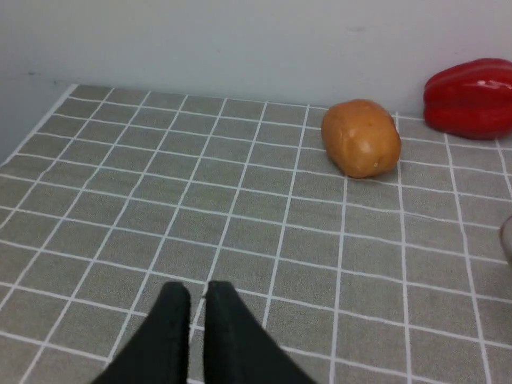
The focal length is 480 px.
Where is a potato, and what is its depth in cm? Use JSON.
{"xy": [359, 137], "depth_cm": 40.3}
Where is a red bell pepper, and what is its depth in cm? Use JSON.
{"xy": [473, 98], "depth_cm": 44.3}
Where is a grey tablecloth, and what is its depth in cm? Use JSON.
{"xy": [144, 213], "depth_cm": 40.9}
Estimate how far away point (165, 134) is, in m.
0.496
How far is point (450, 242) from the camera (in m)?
0.375
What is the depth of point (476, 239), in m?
0.377
